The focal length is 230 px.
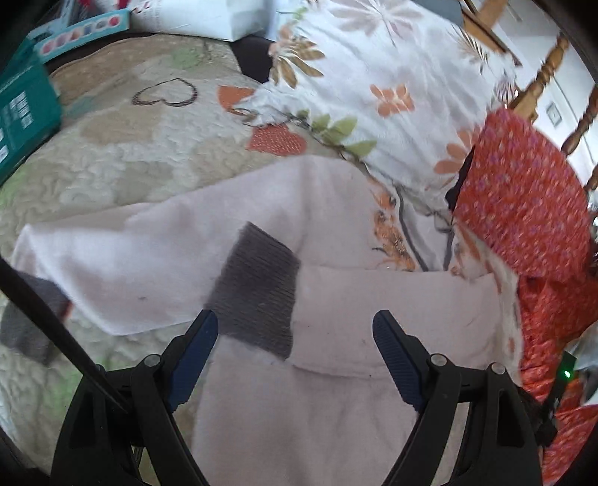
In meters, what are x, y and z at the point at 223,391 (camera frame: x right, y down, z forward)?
(-0.052, 0.100, 0.136)

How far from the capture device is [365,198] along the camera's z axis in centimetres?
28.9

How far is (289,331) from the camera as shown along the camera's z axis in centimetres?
17.2

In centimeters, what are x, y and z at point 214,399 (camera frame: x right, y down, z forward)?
(-5.7, 10.5, 12.9)

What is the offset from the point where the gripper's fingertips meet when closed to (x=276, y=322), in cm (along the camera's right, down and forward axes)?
(-1.5, 2.1, 4.0)

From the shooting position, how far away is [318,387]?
165 mm

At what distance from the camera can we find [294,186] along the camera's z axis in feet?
0.843

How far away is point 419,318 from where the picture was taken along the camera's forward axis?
0.781 feet

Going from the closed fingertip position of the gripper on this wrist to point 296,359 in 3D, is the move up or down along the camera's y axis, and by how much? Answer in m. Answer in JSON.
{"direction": "down", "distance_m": 0.054}

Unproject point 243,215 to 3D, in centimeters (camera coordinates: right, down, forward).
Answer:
(-5.1, -3.3, 21.8)

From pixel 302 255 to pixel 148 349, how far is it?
16.2 centimetres

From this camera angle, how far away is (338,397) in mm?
164

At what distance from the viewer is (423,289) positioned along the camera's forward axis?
262mm

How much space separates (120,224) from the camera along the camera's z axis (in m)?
0.156

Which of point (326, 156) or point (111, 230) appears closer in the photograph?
point (111, 230)

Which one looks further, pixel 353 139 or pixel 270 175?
pixel 353 139

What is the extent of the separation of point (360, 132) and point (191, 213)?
27.9 cm

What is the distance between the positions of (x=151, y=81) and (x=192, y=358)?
438mm

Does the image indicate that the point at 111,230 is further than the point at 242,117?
No

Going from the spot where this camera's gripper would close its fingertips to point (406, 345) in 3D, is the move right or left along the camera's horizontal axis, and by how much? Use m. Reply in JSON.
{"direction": "right", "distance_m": 0.045}

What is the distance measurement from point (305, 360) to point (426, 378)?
0.420 ft

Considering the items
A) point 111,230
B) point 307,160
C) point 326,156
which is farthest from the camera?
point 326,156

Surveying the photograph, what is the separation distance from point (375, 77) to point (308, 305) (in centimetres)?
35.3

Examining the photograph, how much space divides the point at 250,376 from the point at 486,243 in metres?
0.655

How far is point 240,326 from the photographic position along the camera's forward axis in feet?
0.516

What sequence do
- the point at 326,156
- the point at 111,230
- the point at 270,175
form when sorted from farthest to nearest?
the point at 326,156 → the point at 270,175 → the point at 111,230

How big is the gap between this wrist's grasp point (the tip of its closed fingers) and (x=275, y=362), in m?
0.065
